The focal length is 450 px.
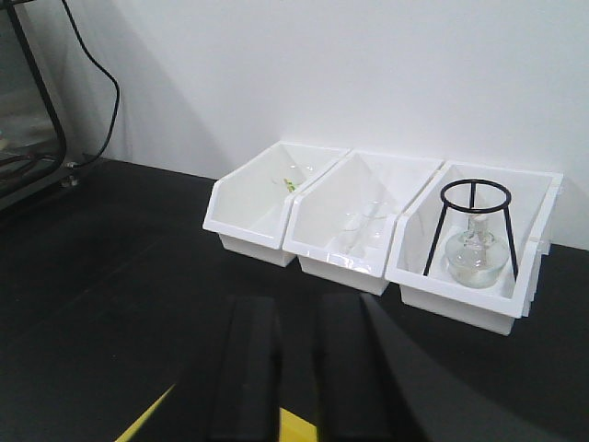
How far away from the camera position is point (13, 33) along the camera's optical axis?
36.67 inches

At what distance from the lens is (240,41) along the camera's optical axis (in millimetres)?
811

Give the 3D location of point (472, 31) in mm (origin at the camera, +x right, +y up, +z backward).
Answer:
(230, 227, -599)

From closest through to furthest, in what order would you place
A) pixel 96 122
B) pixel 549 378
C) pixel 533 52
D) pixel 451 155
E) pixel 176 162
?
1. pixel 549 378
2. pixel 533 52
3. pixel 451 155
4. pixel 176 162
5. pixel 96 122

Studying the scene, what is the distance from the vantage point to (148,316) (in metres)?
0.654

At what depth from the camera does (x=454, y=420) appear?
0.211ft

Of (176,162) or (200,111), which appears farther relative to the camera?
(176,162)

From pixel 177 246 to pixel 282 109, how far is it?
12.26 inches

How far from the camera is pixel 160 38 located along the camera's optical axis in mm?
912

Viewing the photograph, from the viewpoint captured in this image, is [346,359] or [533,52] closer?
[346,359]

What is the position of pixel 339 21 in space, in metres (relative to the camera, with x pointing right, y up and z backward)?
(0.066, 0.278, -0.692)

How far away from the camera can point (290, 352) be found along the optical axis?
0.558 m

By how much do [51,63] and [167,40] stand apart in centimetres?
43.7

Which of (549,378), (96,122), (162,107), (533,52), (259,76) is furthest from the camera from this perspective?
(96,122)

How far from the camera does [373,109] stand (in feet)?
2.403

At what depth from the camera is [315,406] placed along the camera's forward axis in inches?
19.03

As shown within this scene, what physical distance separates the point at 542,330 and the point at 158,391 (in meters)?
0.453

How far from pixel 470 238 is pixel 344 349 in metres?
0.553

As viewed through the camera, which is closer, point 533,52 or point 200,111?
point 533,52

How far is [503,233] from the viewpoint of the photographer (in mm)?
579

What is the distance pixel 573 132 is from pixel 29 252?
0.916 m

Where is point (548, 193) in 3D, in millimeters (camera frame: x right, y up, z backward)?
(322, 15, -586)

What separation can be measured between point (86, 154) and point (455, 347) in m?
1.084
